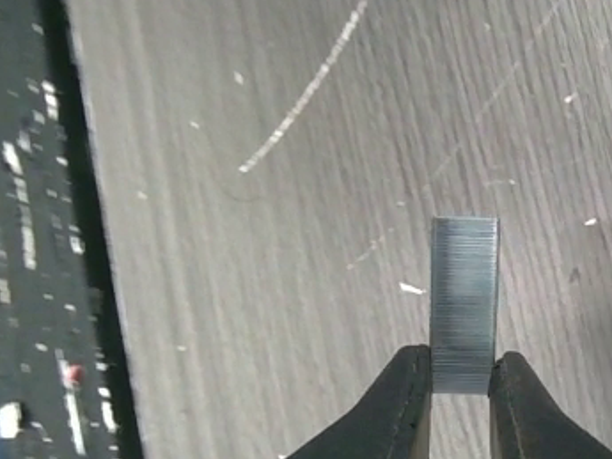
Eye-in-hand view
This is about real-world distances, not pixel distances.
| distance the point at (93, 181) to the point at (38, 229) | 0.03 m |
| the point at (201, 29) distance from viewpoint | 0.28 m |
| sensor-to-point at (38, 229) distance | 0.32 m |
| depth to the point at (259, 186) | 0.26 m |
